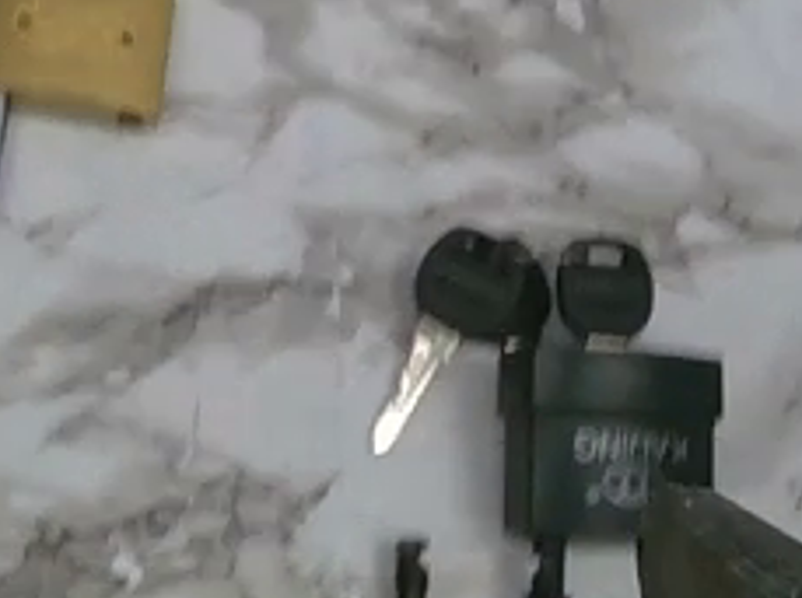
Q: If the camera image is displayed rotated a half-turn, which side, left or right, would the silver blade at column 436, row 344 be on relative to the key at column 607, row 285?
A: right
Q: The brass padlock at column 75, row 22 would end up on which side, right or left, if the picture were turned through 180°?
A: right
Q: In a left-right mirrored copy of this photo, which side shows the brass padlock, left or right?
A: right
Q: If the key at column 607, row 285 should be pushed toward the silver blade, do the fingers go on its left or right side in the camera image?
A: right
